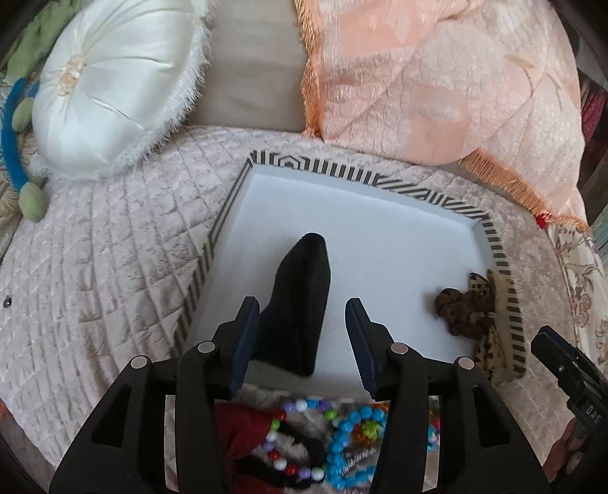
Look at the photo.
please estimate depth for point (x=270, y=351)
Report lengths in m.
approx. 0.137 meters
Could you estimate how far point (x=223, y=119) is from the camera (m)?
approx. 0.372 meters
Find the distance between point (x=133, y=170) and the camera. Report lengths in m.
approx. 0.265 meters
